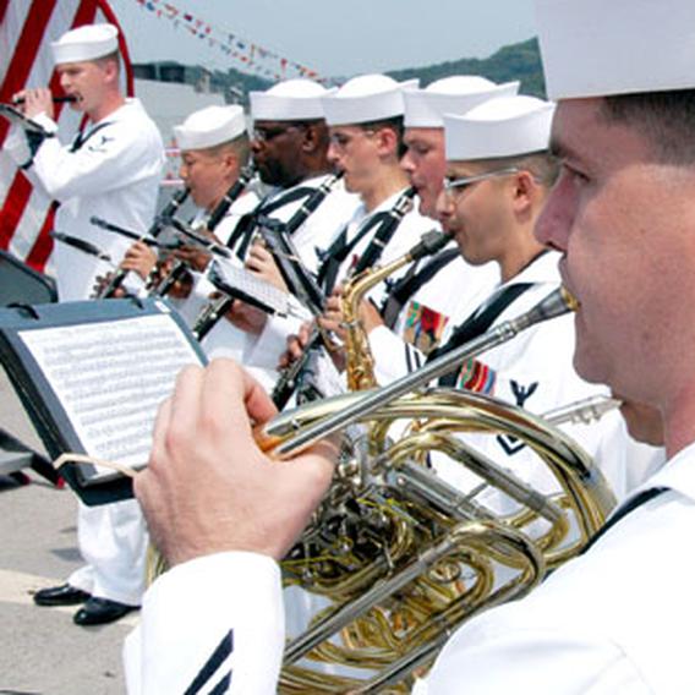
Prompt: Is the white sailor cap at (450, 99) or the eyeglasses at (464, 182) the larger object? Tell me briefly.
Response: my pick is the white sailor cap

